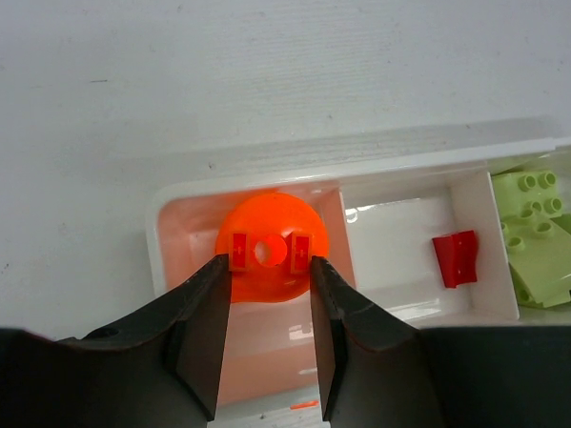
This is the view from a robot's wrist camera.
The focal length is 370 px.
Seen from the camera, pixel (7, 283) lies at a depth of 198 mm.
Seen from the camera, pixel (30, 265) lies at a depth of 201 mm.
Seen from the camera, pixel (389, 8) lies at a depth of 254 mm.
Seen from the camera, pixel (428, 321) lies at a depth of 224 mm.
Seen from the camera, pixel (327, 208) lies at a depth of 201 mm.
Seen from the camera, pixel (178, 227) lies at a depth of 184 mm.
